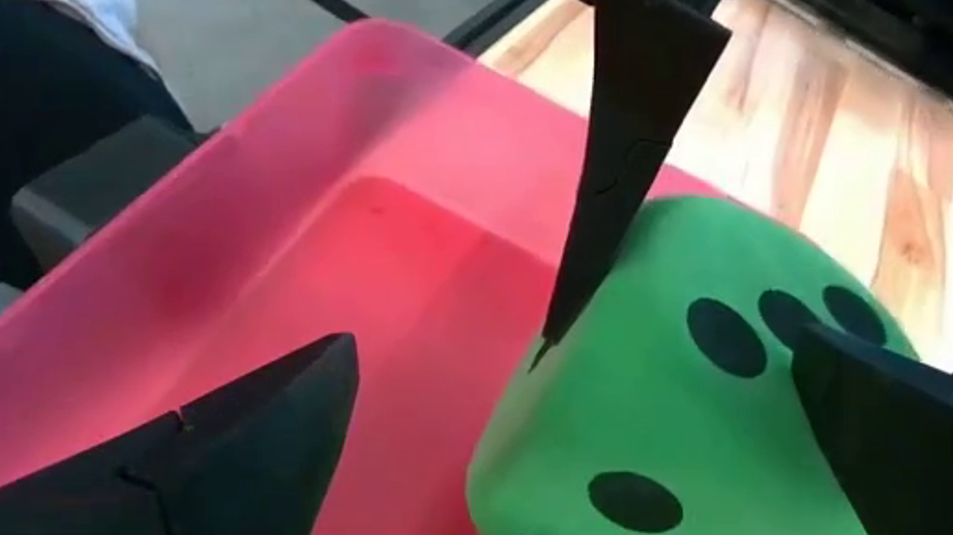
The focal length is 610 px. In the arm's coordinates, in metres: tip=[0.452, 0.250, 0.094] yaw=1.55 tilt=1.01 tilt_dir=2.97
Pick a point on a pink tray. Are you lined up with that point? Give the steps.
Pink tray: pixel (315, 247)
Spot straight below the gripper: (590, 365)
Gap right in the picture ≈ -0.070 m
Gap up in the picture ≈ 0.085 m
Picture right, in the arm's axes = (cos(yaw), sin(yaw)) = (cos(1.55), sin(1.55)) = (0.021, 1.000)
Picture up, in the arm's axes = (-sin(yaw), cos(yaw)) = (-1.000, 0.021)
Move = gap right · picture right + gap up · picture up = -0.070 · (0.021, 1.000) + 0.085 · (-1.000, 0.021) = (-0.086, -0.068) m
Goal = tip + move = (0.452, 0.250) + (-0.086, -0.068) = (0.366, 0.182) m
Length of the move = √((-0.086)² + (-0.068)²) = 0.110 m
Lined up (within 0.02 m)? 0.110 ≥ 0.02, so no
